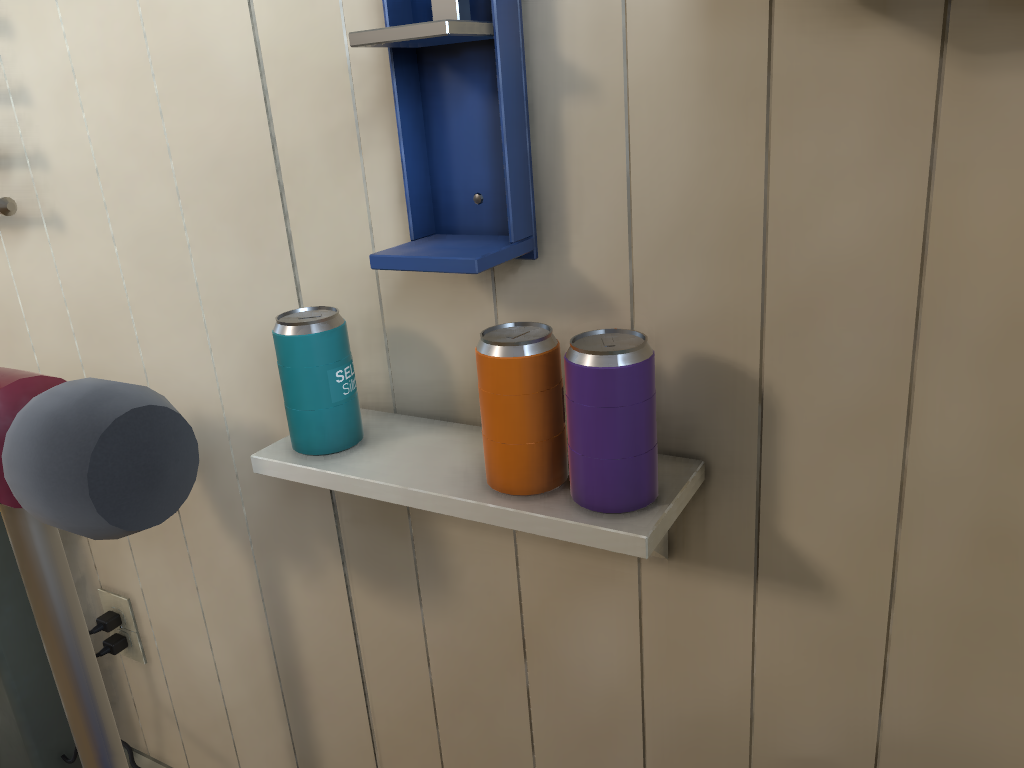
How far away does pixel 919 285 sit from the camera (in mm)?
544

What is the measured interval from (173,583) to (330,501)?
37.3 cm

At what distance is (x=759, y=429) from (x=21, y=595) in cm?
109.1

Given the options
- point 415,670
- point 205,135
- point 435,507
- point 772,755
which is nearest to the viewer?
point 435,507

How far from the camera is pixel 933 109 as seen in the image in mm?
507

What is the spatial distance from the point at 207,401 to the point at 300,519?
17.6 cm

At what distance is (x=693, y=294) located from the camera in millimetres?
622

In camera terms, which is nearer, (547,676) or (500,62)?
(500,62)

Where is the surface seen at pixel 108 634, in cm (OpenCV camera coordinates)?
(-62.5, 38.8, 127.4)

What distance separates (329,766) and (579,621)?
1.677 feet

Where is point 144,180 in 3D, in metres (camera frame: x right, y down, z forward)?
(-0.396, -0.219, 0.887)

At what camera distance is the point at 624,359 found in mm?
556

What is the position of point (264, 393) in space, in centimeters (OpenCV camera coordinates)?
(-27.2, 1.0, 90.5)

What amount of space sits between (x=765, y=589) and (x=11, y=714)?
1.133 m

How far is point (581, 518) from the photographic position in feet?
1.937

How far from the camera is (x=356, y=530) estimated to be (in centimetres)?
90.4

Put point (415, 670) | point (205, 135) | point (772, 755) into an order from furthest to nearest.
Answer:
point (415, 670)
point (205, 135)
point (772, 755)

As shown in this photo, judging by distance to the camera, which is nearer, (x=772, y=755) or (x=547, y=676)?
(x=772, y=755)

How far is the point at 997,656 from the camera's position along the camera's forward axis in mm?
599

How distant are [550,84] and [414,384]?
0.308 meters

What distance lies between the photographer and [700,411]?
65.2 cm

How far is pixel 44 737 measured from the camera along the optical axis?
1.243 m

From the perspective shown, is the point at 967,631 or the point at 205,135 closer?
the point at 967,631
